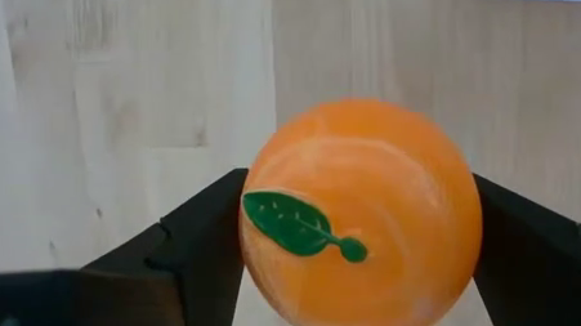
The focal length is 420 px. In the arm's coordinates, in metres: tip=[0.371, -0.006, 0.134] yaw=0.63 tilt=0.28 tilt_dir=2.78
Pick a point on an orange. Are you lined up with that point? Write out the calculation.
Orange: pixel (361, 219)
Where the gripper would land: (361, 193)
Gap right in the picture ≈ 0.002 m
Gap up in the picture ≈ 0.005 m (measured parallel to the ground, though from here the point appears below the landing spot)
Picture right, in the arm's axes = (cos(yaw), sin(yaw)) = (cos(0.63), sin(0.63)) = (0.808, 0.589)
Picture up, in the arm's axes = (-sin(yaw), cos(yaw)) = (-0.589, 0.808)
Move = gap right * picture right + gap up * picture up = 0.002 * (0.808, 0.589) + 0.005 * (-0.589, 0.808) = (-0.001, 0.005) m
Target = tip + move = (0.371, -0.006) + (-0.001, 0.005) = (0.370, -0.001) m
Length of the move = sqrt((-0.001)^2 + 0.005^2) = 0.005 m
Lined up (within 0.02 m)? 0.005 < 0.02, so yes
